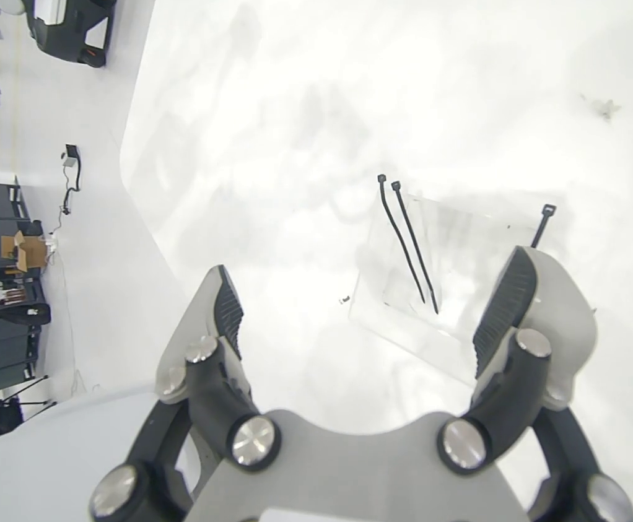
Report the depth value at the spot at [583, 154]. Answer in inches. Answer: 4.9
Which sits in front relative to the camera, the spot at [575, 435] or the small scrap at [605, 105]? Answer: spot at [575, 435]
Estimate how far from the lens the spot at [144, 363] is. Answer in inches. Answer: 101.9
From the spot at [583, 154], how far is the small scrap at [605, 105]? Answer in inches. Answer: 1.0
Checking: how far is the spot at [52, 452] from my camera right now? Answer in inches. Answer: 13.1
In the actual world, the spot at [575, 435] is how far from the spot at [144, 363]? Answer in inches. Answer: 118.4
How far off is the spot at [70, 187] from whoever took this picture? Answer in inches. Answer: 125.3
